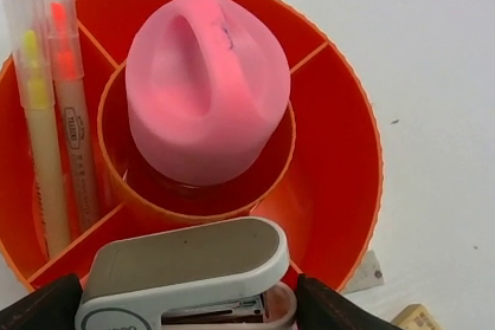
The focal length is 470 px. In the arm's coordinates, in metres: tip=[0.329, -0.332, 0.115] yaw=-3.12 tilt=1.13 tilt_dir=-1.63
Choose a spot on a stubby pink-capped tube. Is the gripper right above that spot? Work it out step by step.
Stubby pink-capped tube: at (206, 64)
Where the gripper would land: (185, 289)
Gap right in the image: about -0.002 m
Gap up in the image: about 0.045 m
Image right, in the arm's axes = (cos(yaw), sin(yaw)) = (cos(-3.12), sin(-3.12)) = (-1.000, -0.022)
Image up, in the arm's axes = (-sin(yaw), cos(yaw)) = (0.022, -1.000)
Move = gap right * image right + gap up * image up = -0.002 * (-1.000, -0.022) + 0.045 * (0.022, -1.000) = (0.003, -0.045) m
Target = tip + move = (0.329, -0.332) + (0.003, -0.045) = (0.332, -0.377) m
Length of the move = sqrt(0.003^2 + (-0.045)^2) = 0.045 m
Lined up (within 0.02 m)? 0.045 >= 0.02, so no
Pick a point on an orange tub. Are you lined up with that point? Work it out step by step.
Orange tub: at (314, 180)
Where the gripper would land: (185, 289)
Gap right in the image: about 0.067 m
Gap up in the image: about 0.059 m
Image right, in the arm's axes = (cos(yaw), sin(yaw)) = (cos(-3.12), sin(-3.12)) = (-1.000, -0.022)
Image up, in the arm's axes = (-sin(yaw), cos(yaw)) = (0.022, -1.000)
Move = gap right * image right + gap up * image up = 0.067 * (-1.000, -0.022) + 0.059 * (0.022, -1.000) = (-0.066, -0.060) m
Target = tip + move = (0.329, -0.332) + (-0.066, -0.060) = (0.263, -0.392) m
Length of the move = sqrt((-0.066)^2 + (-0.060)^2) = 0.089 m
Lined up (within 0.02 m)? 0.089 >= 0.02, so no
